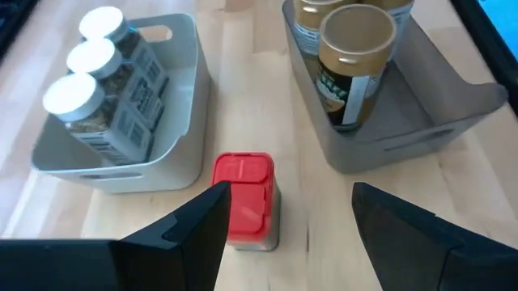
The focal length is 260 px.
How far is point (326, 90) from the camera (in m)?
0.239
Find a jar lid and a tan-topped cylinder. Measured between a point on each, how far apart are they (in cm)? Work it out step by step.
Jar lid: pixel (74, 94), depth: about 22.1 cm
Tan-topped cylinder: pixel (358, 25), depth: about 20.8 cm
Difference in the image plane: about 24.3 cm
Depth difference = 22.1 - 20.8 = 1.3 cm
Distance = sqrt(difference in the image plane^2 + depth difference^2) = sqrt(24.3^2 + 1.3^2) = 24.3 cm
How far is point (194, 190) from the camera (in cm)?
28.9
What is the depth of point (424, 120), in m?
0.291
